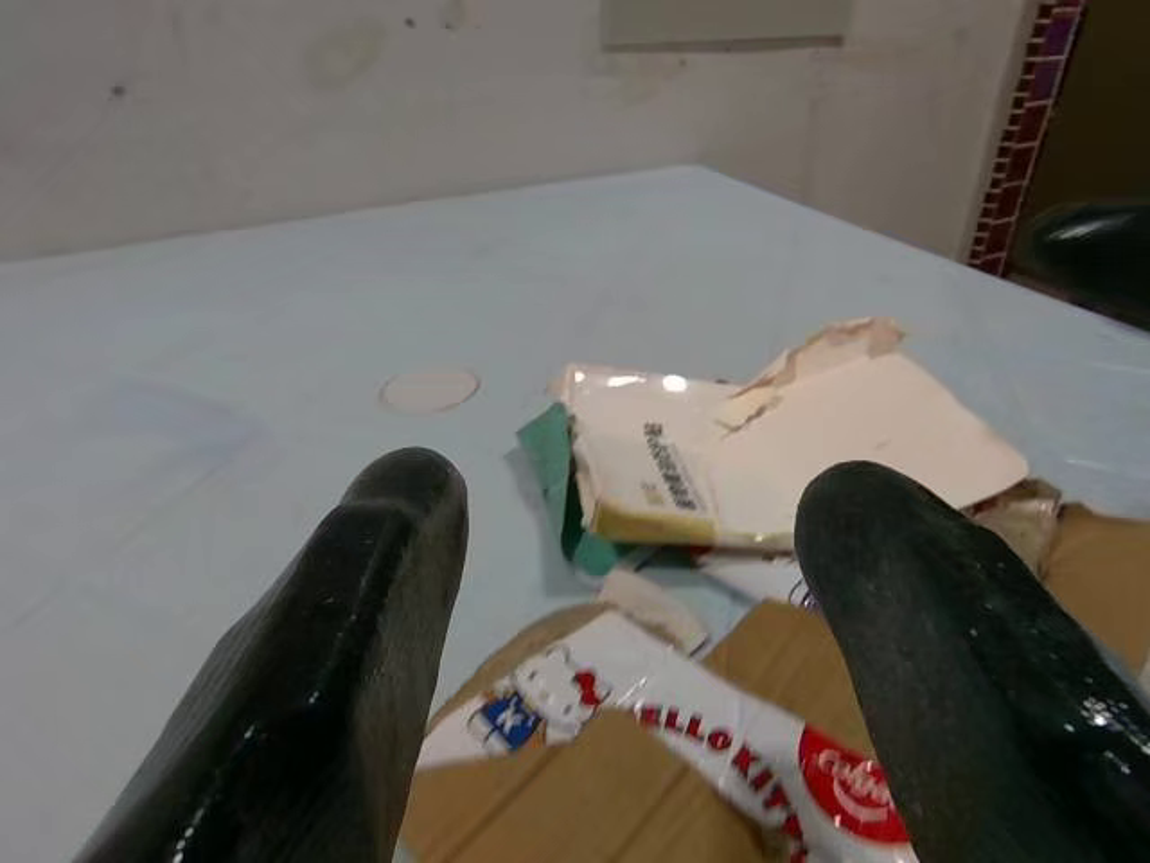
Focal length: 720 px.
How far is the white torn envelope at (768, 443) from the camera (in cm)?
28.1
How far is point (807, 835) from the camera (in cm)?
16.1
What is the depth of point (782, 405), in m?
0.314
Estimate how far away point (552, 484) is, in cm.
27.8
